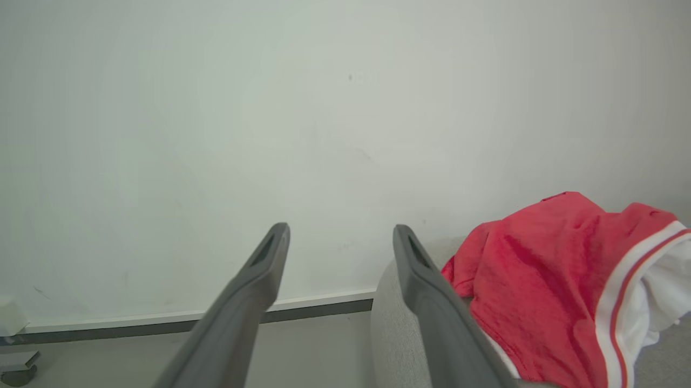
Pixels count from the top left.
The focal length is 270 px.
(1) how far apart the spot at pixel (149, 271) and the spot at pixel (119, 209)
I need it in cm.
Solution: 17.1 centimeters
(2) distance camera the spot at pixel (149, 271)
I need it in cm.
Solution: 64.6 centimeters
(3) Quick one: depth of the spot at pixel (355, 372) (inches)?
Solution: 22.8 inches
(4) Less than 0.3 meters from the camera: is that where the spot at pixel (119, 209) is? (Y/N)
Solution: N
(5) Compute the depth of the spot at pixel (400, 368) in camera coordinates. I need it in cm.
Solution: 28.0 centimeters
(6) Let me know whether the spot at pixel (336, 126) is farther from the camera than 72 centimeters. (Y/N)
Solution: N
